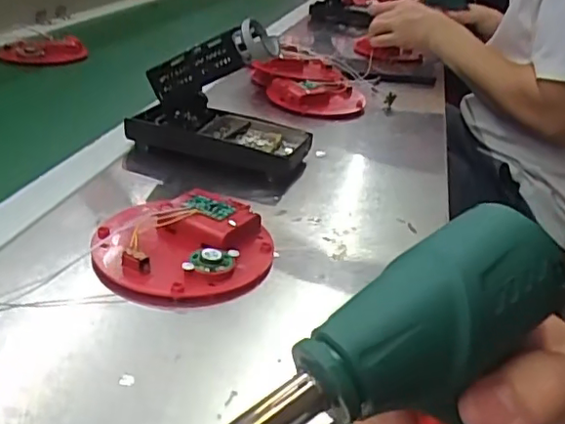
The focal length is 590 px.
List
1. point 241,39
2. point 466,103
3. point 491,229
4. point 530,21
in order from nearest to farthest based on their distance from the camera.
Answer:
point 491,229, point 241,39, point 530,21, point 466,103

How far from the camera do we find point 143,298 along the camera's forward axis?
1.181 feet

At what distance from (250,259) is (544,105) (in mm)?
576

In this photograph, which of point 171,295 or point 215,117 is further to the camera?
point 215,117

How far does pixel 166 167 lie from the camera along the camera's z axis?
56.5 centimetres

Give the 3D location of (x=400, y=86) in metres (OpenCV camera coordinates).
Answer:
(0.169, -0.180, 0.848)

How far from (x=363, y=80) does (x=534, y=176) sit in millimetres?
313

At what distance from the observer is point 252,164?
1.751ft

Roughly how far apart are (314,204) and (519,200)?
0.538 meters

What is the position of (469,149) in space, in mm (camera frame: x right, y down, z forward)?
(303, -100, 957)

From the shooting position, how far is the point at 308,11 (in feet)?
4.234

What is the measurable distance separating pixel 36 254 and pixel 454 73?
805mm

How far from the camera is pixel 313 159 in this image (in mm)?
583

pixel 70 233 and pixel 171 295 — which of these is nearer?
pixel 171 295

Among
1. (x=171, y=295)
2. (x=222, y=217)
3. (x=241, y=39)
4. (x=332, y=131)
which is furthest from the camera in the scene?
(x=332, y=131)

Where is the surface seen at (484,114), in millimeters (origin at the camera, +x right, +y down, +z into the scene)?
(326, -157, 956)

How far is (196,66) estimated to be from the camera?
558 millimetres

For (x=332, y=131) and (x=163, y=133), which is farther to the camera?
(x=332, y=131)

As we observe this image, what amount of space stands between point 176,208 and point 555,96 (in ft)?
1.953

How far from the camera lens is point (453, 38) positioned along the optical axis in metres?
0.968

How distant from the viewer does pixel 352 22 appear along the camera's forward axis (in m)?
1.246

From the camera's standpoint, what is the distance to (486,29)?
111.1 centimetres

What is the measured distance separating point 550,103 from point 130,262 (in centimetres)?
64.8
